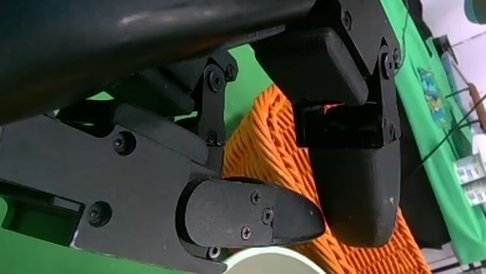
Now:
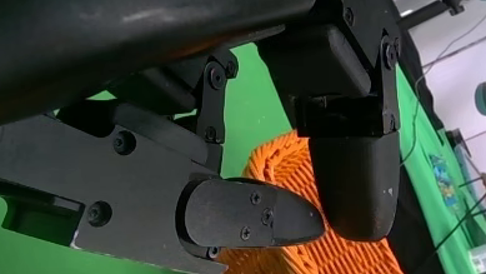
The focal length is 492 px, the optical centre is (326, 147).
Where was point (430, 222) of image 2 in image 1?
[418, 136]
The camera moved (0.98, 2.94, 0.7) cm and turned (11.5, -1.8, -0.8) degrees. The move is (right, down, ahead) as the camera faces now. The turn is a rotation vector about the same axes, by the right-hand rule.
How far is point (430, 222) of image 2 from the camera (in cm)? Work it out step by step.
Match in image 1: (418, 136)
Lens distortion: small
With the camera's turn undone = (418, 136) rotated by (-11.5, 1.8, 0.8) degrees = (435, 237)
Parallax in y = 237 - 222 = 15 px
Pixels from centre = 237 - 147 = 90 px
Depth = (focal length · move down - pixels from centre · move ahead) / parallax = (492 · 2.94 - 90 · 0.7) / 15 = (1446.48 - 63) / 15 = 1383.48 / 15 = 92.2 cm
